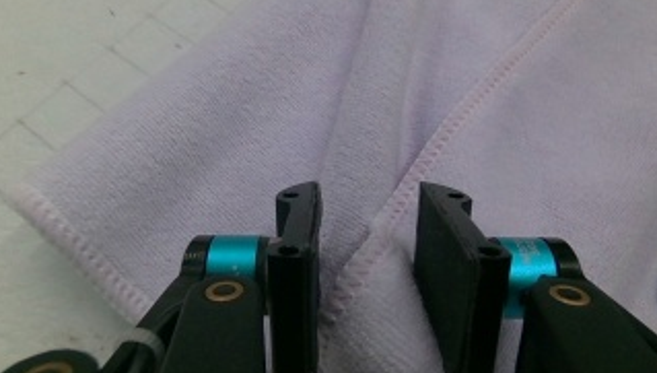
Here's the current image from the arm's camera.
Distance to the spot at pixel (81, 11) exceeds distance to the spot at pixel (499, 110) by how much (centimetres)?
2.6 centimeters.

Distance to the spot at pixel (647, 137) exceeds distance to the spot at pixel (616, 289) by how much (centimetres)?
3.3 centimeters.

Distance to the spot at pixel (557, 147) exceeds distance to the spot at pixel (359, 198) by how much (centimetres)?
2.6 centimeters.

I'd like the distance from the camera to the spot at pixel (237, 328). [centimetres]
6.1 centimeters.

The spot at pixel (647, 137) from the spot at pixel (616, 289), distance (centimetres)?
6.1 centimeters.

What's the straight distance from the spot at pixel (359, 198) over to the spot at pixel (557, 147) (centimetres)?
6.9 centimeters.

